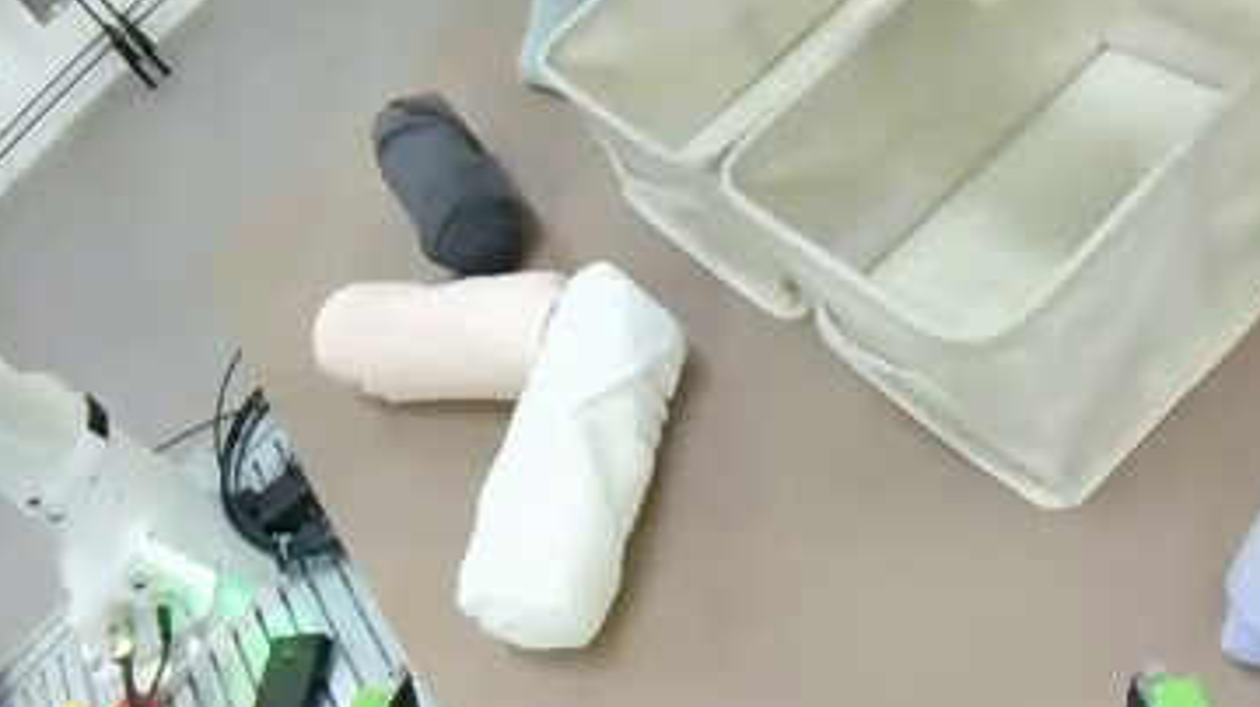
Width across the white roll located at <540, 579>, please. In mm, please. Return JSON. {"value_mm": 84}
How big is the white roll located at <540, 579> along its longest side in mm? Return JSON. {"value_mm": 223}
Distance of the white roll located at <540, 579> from the lens in mm? Return JSON. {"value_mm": 651}
